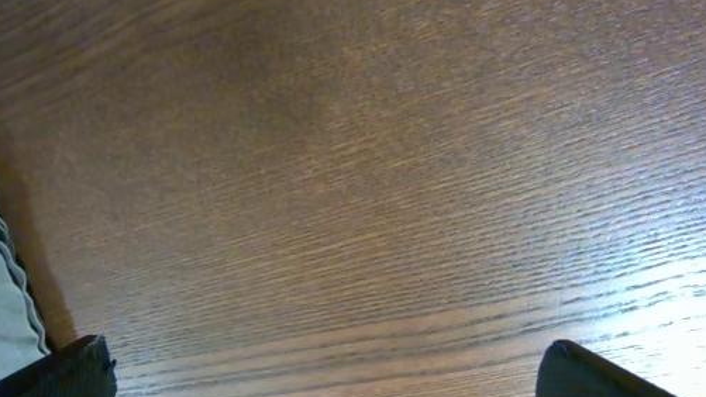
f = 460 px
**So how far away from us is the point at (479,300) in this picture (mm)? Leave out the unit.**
194

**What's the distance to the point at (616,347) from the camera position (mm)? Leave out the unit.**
190

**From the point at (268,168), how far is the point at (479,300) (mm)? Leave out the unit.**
104

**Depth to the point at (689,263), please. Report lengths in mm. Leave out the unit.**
179

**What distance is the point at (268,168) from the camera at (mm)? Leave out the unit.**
193

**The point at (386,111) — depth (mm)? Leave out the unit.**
181

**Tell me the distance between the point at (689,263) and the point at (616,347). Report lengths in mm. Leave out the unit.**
42

